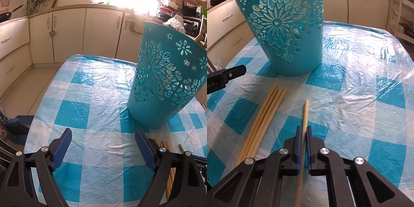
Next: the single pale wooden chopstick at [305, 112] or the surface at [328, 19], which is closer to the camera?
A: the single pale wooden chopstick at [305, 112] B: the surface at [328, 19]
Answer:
A
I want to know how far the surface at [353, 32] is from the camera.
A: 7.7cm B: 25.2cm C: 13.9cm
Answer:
B
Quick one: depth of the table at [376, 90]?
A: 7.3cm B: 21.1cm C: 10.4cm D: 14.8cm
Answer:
D
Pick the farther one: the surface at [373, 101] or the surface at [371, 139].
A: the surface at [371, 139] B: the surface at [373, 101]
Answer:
B
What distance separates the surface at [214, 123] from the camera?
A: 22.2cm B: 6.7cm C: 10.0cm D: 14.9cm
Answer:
D
